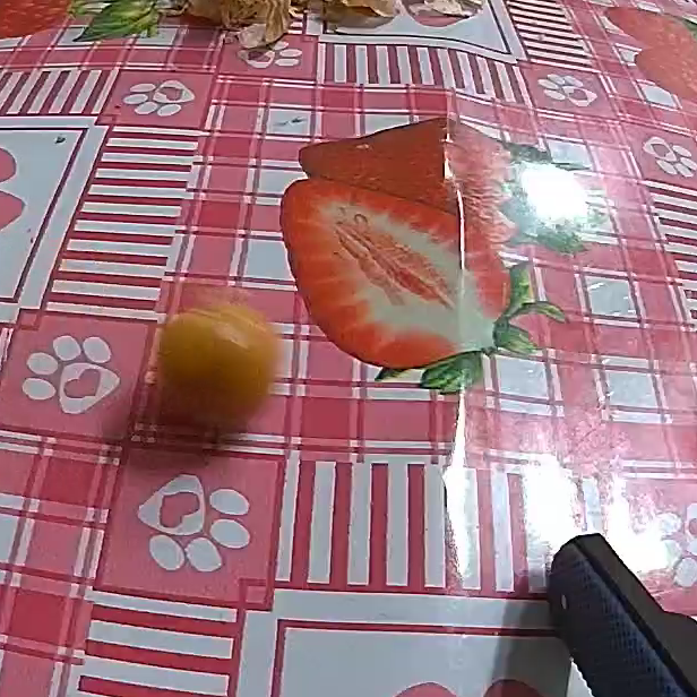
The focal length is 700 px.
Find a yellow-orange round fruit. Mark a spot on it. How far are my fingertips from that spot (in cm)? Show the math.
Where the fingertips would meet: at (253, 519), depth ~ 13.1 cm
Yellow-orange round fruit: at (220, 352), depth ~ 12.2 cm
Forward = object depth - fingertip depth = 12.2 - 13.1 = -0.9 cm
Right of the fingertips ~ -0.6 cm
Down from the fingertips ~ -3.2 cm
Straight-line distance = sqrt(forward**2 + right**2 + down**2) = sqrt((-0.9)**2 + (-0.6)**2 + (-3.2)**2) = 3.4 cm
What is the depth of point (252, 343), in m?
0.124
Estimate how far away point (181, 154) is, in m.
0.178
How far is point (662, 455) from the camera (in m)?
0.126
